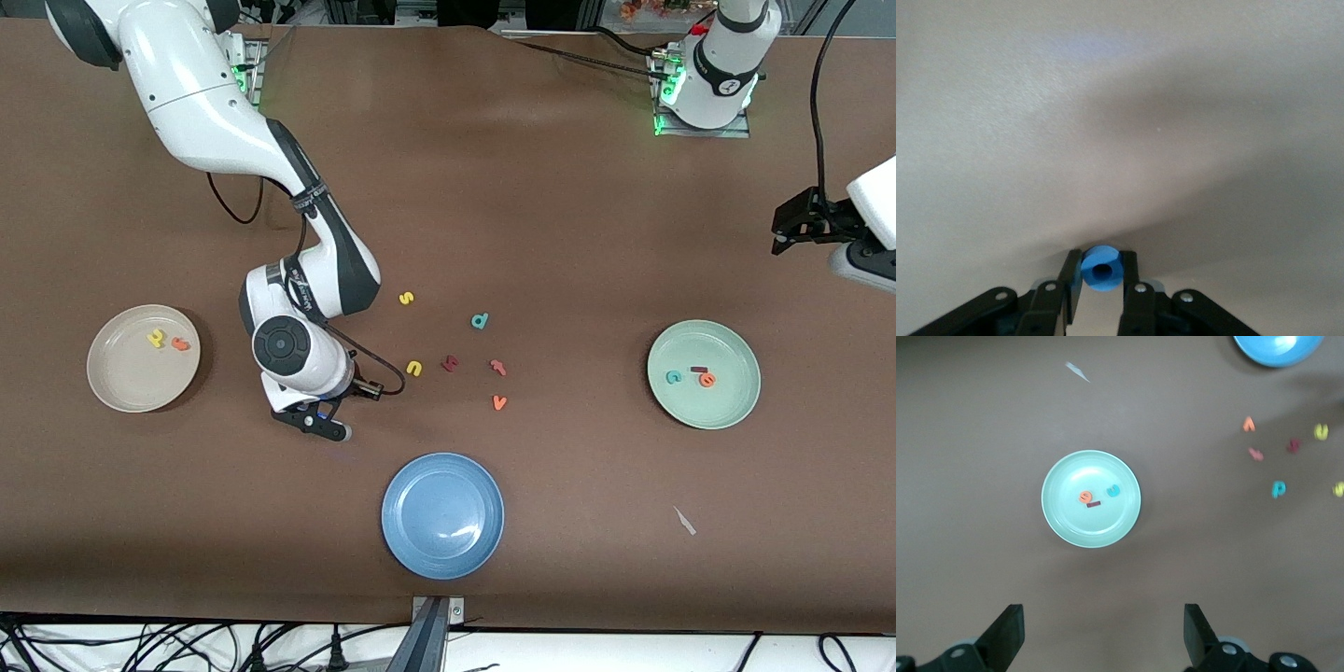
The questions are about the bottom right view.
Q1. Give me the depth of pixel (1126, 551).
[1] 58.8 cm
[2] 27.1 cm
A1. [1]

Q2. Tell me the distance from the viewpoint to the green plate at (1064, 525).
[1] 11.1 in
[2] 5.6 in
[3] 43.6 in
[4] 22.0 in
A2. [4]

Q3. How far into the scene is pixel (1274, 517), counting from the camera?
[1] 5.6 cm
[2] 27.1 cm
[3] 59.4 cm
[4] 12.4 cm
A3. [3]

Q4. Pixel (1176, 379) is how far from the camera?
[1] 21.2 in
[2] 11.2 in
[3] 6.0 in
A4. [1]

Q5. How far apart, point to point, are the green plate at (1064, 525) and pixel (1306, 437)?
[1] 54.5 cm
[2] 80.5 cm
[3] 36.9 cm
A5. [1]

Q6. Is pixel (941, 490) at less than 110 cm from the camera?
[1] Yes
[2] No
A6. [1]

